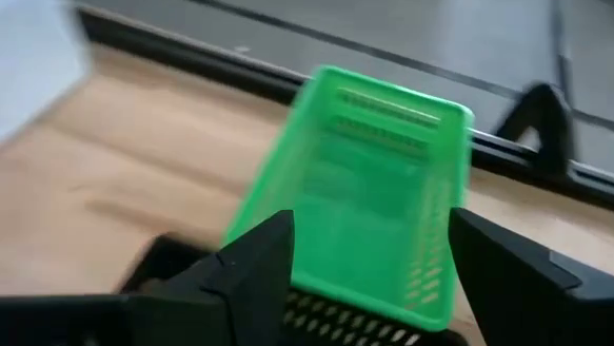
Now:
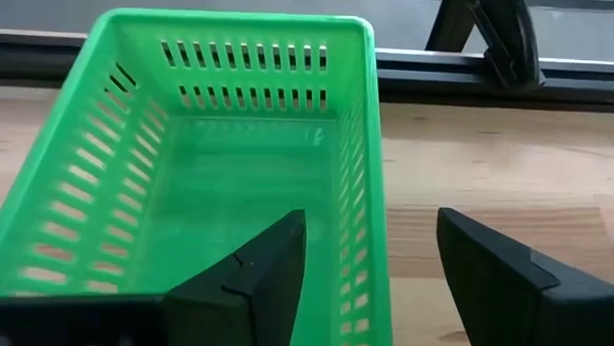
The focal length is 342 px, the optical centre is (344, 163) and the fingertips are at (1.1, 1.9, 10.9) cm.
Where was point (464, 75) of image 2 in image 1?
[519, 158]
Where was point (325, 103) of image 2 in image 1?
[424, 152]
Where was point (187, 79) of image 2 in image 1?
[347, 114]
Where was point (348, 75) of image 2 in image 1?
[448, 140]
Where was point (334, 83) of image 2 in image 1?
[436, 142]
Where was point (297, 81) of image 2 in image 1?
[413, 133]
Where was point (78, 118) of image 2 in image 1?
[298, 128]
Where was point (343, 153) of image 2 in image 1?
[431, 187]
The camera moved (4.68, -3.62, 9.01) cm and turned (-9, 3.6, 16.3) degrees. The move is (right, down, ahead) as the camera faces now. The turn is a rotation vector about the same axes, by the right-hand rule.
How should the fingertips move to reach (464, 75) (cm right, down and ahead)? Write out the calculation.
Same point in image 1: (519, 158)
Lens distortion: small
Without the rotation = (519, 158) rotated by (9, -3.6, -16.3) degrees = (481, 59)
Shift in x = 481 − 464 = 17 px
Pixels from centre = 481 − 344 = 137 px
Depth = (focal length × move right − pixels from centre × move ahead) / shift = (342 × 4.68 − 137 × 9.01) / 17 = (1600.56 − 1234.37) / 17 = 366.19 / 17 = 21.5 cm
Right of the camera = (x − centre x) × depth / focal length = (464 − 344) × 21.5 / 342 = 7.5 cm
Down from the camera = (y − centre y) × depth / focal length = (75 − 163) × 21.5 / 342 = -5.5 cm
From the fingertips = (right, down, depth) − fingertips = (7.5, -5.5, 21.5) − (1.1, 1.9, 10.9) = (6.4, -7.4, 10.6) cm
Between the fingers? no
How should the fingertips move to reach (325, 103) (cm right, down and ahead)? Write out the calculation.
Same point in image 1: (424, 152)
Lens distortion: small
Without the rotation = (424, 152) rotated by (9, -3.6, -16.3) degrees = (389, 79)
Shift in x = 389 − 325 = 64 px
Pixels from centre = 389 − 344 = 45 px
Depth = (focal length × move right − pixels from centre × move ahead) / shift = (342 × 4.68 − 45 × 9.01) / 64 = (1600.56 − 405.45) / 64 = 1195.11 / 64 = 18.7 cm
Right of the camera = (x − centre x) × depth / focal length = (325 − 344) × 18.7 / 342 = -1.0 cm
Down from the camera = (y − centre y) × depth / focal length = (103 − 163) × 18.7 / 342 = -3.3 cm
From the fingertips = (right, down, depth) − fingertips = (-1.0, -3.3, 18.7) − (1.1, 1.9, 10.9) = (-2.1, -5.2, 7.8) cm
Between the fingers? no
